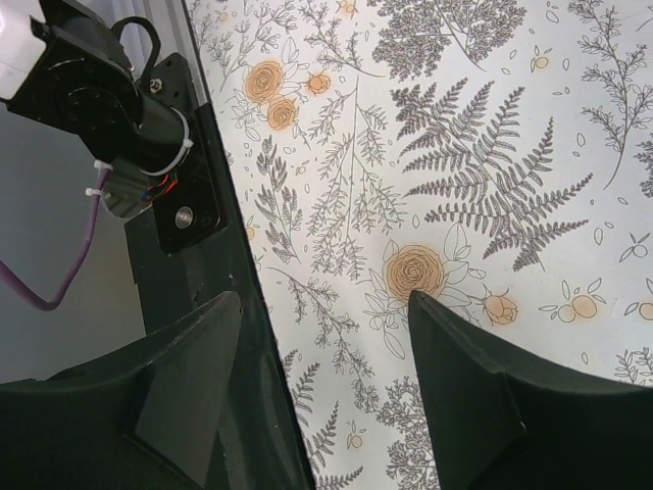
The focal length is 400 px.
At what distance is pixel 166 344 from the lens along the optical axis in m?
0.093

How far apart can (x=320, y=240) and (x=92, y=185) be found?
0.284m

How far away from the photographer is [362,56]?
313 mm

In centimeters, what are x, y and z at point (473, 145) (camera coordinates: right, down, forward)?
(9.8, -6.9, 26.5)

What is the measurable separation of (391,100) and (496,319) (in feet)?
0.560

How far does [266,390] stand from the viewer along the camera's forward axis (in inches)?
11.70

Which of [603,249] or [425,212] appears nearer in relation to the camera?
[603,249]

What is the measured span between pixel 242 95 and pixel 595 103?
10.63 inches

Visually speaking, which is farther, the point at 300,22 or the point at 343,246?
the point at 300,22

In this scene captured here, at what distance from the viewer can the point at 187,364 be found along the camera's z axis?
0.313 feet

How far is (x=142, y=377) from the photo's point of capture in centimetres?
7.4

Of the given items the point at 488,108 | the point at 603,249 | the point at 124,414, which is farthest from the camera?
the point at 488,108

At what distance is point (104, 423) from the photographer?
0.199ft

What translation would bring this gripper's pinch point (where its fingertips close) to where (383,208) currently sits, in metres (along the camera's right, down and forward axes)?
(0.041, -0.048, 0.135)

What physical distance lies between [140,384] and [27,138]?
56.8 centimetres

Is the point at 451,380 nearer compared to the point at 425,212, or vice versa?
the point at 451,380

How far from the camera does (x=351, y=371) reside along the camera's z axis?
27.3 cm

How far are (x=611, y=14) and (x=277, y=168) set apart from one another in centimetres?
24.4

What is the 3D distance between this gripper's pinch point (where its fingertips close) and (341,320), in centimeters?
13.7

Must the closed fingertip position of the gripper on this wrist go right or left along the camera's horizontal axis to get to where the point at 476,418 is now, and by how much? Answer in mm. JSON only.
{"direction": "right", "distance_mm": 33}

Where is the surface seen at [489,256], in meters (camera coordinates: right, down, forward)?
(0.101, 0.005, 0.249)

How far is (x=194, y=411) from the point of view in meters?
0.100

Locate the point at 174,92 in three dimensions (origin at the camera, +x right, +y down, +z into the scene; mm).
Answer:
(-148, -153, 388)

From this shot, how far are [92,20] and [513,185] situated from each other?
30.4 cm

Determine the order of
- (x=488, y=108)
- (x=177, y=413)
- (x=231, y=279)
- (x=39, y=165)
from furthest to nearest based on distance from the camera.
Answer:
(x=39, y=165) > (x=231, y=279) > (x=488, y=108) > (x=177, y=413)

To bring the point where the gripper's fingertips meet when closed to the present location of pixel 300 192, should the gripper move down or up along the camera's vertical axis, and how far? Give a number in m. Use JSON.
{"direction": "up", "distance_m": 0.064}

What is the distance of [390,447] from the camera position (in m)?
0.254
